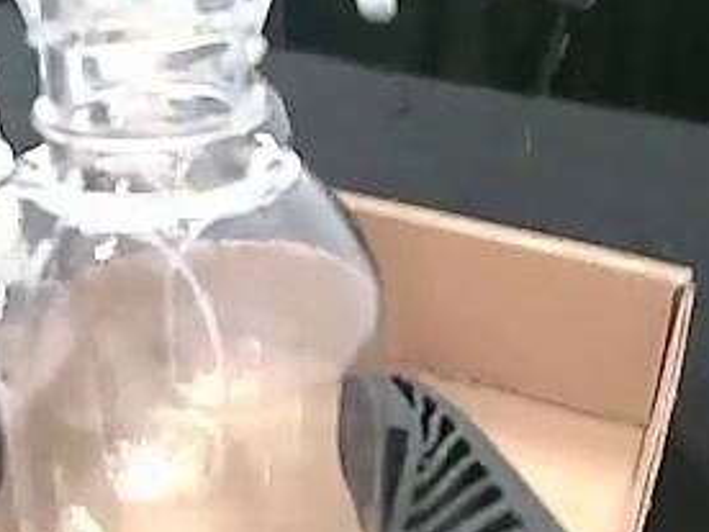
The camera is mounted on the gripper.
Distance, the point at (x=633, y=384) to the cardboard box seen at (x=558, y=350)? Use a full sentence. Answer: The estimated distance from the cardboard box seen at (x=558, y=350) to the point at (x=633, y=384) is 22 mm.
Quick one: depth of the point at (x=170, y=242)? Use a full sentence. Answer: The range from the camera to the point at (x=170, y=242) is 107 mm.
If you measured from the camera, would the cardboard box seen at (x=558, y=350) or the point at (x=145, y=332) be closer? Use a full sentence. Answer: Checking the cardboard box seen at (x=558, y=350) against the point at (x=145, y=332), the one with less depth is the point at (x=145, y=332).
Depth ordering question: the point at (x=6, y=232) in front of the point at (x=543, y=373) relative to the camera? Answer: yes
Given 170 mm, is the point at (x=394, y=237) nearer the camera than that? Answer: no
